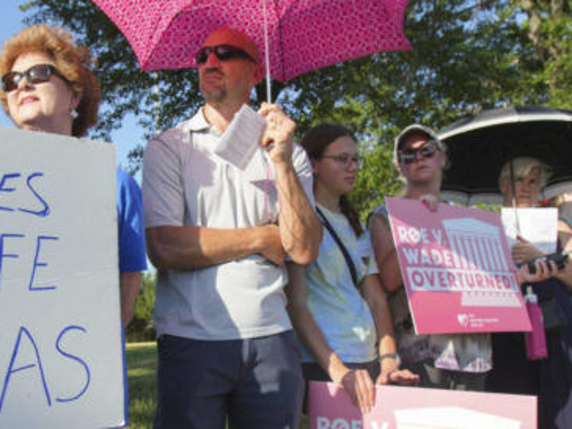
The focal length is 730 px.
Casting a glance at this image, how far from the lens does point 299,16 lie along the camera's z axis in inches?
126

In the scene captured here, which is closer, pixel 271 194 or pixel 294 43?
pixel 271 194

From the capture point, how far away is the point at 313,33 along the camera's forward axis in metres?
3.28

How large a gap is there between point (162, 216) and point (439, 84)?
34.6 feet

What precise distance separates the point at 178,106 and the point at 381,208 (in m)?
8.21

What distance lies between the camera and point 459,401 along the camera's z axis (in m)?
2.67

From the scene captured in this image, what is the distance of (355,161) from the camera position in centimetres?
345

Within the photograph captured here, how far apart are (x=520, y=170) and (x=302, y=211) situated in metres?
2.44

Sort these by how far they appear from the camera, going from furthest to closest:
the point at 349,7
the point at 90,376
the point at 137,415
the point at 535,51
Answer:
the point at 535,51 → the point at 137,415 → the point at 349,7 → the point at 90,376

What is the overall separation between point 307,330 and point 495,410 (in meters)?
0.73

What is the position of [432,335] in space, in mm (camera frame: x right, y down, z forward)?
(688, 575, 3613)

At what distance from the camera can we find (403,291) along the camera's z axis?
3.66 metres

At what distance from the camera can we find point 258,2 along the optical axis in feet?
10.1

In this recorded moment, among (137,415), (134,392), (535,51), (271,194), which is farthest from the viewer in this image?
(535,51)

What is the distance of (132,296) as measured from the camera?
7.16ft

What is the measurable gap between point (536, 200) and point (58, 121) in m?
3.22

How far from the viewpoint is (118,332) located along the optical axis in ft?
6.63

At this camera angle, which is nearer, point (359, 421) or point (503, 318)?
point (359, 421)

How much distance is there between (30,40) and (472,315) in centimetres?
230

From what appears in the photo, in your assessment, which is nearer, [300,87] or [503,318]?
[503,318]

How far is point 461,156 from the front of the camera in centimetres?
460

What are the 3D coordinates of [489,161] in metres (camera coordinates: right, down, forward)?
(1.22, -0.33, 4.62)

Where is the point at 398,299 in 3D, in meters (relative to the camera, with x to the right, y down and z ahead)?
(0.54, 0.41, 3.68)
